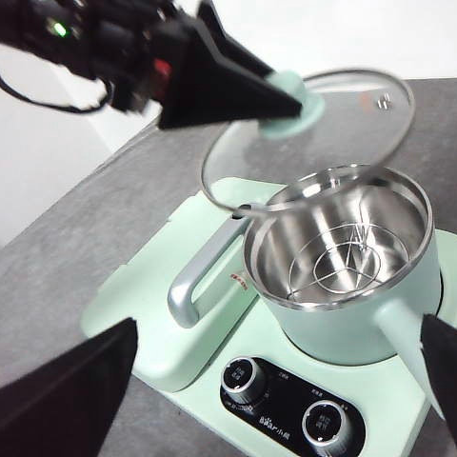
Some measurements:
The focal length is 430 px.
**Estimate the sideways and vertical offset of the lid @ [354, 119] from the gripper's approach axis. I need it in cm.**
It's 5.6 cm to the right and 3.1 cm up.

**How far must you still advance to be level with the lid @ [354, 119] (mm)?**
I'd say 226 mm.

